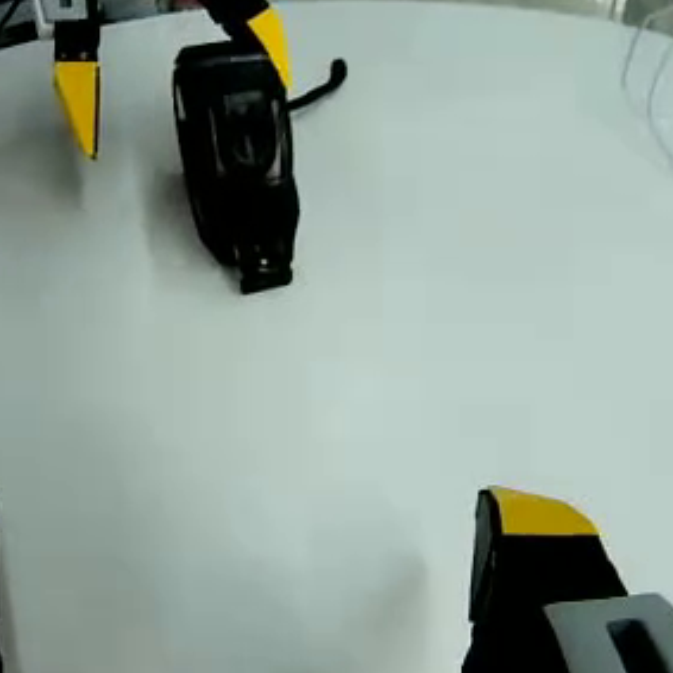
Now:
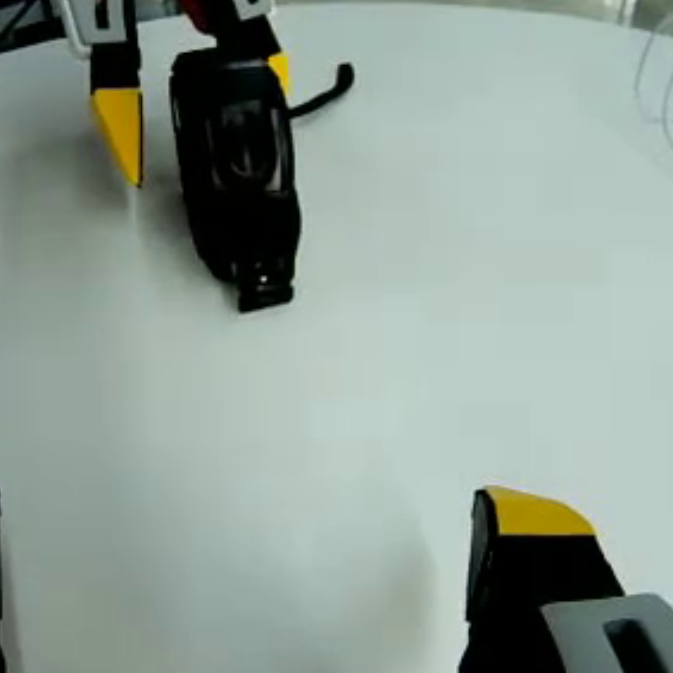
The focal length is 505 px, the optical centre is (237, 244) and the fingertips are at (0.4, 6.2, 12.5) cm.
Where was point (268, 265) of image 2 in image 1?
[267, 249]
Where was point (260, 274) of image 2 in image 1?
[260, 257]
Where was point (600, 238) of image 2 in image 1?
[588, 227]
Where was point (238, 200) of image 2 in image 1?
[239, 186]
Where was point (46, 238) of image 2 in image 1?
[47, 227]
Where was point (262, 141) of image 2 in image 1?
[263, 130]
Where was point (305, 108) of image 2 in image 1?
[301, 101]
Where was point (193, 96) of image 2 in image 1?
[196, 87]
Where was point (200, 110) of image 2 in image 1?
[203, 100]
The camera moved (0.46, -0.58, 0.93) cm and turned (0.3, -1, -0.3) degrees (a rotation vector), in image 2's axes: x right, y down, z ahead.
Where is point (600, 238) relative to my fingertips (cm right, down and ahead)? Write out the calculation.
Match in image 1: (588, 227)
Lens distortion: too large to triangulate
Estimated depth ≈ 23.3 cm
Right of the camera ≈ 20.6 cm
Down from the camera ≈ -0.3 cm
From the fingertips = (right, down, depth) - fingertips = (20.6, -0.3, 23.3) - (0.4, 6.2, 12.5) = (20.2, -6.5, 10.8) cm
Between the fingers? no
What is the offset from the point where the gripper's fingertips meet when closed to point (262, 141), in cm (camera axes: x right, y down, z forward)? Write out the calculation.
Match in image 1: (263, 130)
Lens distortion: small
Corrected for the turn = (263, 130) rotated by (-0.3, 1, 0.3) degrees = (272, 133)
Shift in x = 272 - 262 = 10 px
Pixels from centre = 272 - 237 = 35 px
Depth = (focal length * move right - pixels from centre * move ahead) / shift = (505 * 0.46 - 35 * 0.93) / 10 = (232.3 - 32.55) / 10 = 199.75 / 10 = 20.0 cm
Right of the camera = (x - centre x) * depth / focal length = (262 - 237) * 20.0 / 505 = 1.0 cm
Down from the camera = (y - centre y) * depth / focal length = (141 - 244) * 20.0 / 505 = -4.1 cm
From the fingertips = (right, down, depth) - fingertips = (1.0, -4.1, 20.0) - (0.4, 6.2, 12.5) = (0.6, -10.3, 7.5) cm
Between the fingers? no
